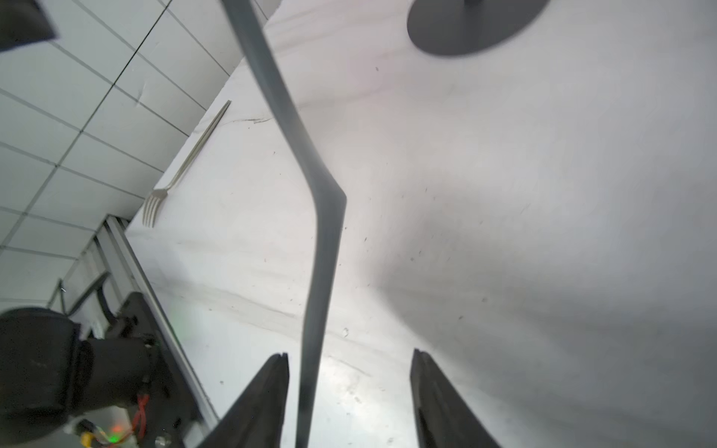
Q1. The small fork at (185,163) — depth? Report lengths in inches.
A1. 15.9 inches.

Q2. Which way must you shift to be aligned with the small fork at (185,163): left or right?
A2. Left.

